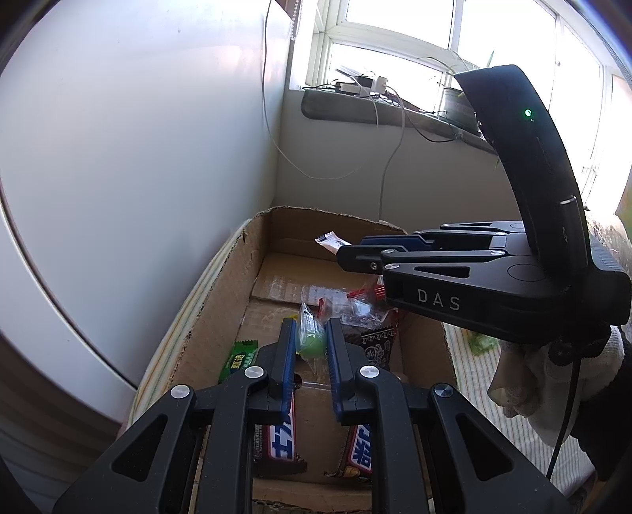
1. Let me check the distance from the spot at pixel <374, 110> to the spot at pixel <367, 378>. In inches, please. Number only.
24.4
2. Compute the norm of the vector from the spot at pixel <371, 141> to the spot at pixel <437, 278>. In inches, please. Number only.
23.1
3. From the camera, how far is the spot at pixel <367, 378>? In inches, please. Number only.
3.0
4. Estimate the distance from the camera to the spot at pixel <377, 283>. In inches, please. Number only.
7.7
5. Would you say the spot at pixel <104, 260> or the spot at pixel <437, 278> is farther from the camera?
spot at pixel <104, 260>
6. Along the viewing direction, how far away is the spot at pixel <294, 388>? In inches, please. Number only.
6.7
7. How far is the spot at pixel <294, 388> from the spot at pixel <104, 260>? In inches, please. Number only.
6.8
